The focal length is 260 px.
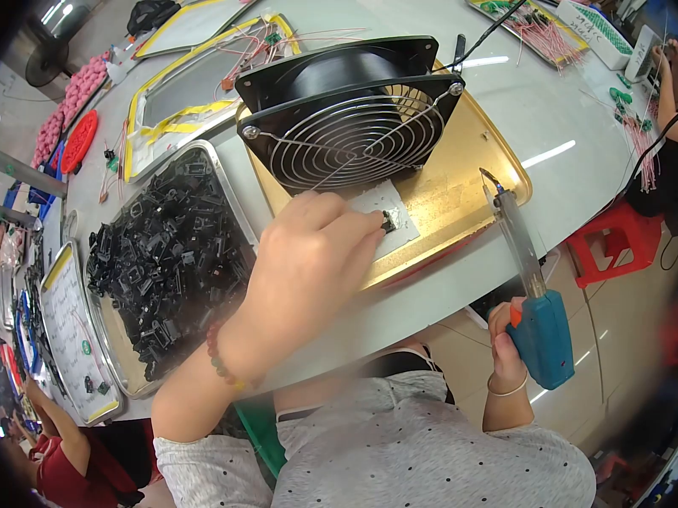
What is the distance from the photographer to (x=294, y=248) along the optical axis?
13.9 cm

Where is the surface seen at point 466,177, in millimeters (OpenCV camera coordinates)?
(116, -70, 212)

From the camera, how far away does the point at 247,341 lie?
0.526 feet

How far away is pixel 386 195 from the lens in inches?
8.46

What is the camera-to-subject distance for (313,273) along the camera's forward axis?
139 mm

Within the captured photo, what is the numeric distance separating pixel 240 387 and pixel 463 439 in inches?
9.35

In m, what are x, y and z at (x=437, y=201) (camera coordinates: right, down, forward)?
(0.085, -0.045, 0.212)

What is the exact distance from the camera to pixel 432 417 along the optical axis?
0.268 m

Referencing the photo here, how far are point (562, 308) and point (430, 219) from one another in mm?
132

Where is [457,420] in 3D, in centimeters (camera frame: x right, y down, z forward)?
(15.2, 22.0, 26.3)

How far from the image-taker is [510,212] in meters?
0.149

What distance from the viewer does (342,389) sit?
428mm

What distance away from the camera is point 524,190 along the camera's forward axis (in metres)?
0.202

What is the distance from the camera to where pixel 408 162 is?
0.194 meters

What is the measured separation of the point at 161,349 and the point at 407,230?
298mm
